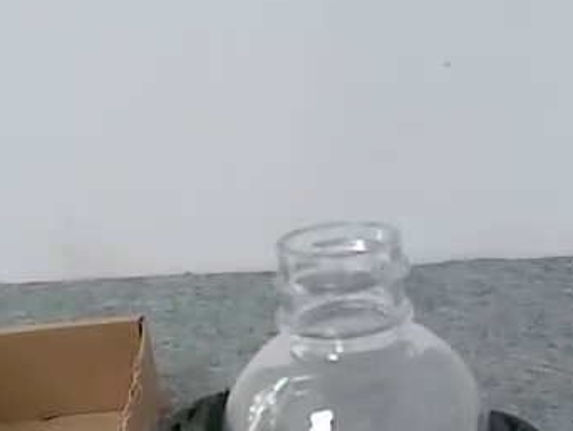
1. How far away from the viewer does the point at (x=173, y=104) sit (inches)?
19.0
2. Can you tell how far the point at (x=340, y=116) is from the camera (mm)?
468
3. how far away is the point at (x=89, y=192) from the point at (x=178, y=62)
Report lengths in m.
0.108
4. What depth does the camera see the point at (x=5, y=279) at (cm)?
55.2
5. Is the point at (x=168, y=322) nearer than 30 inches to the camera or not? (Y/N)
Y.
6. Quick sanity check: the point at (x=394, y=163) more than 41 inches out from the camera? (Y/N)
N.
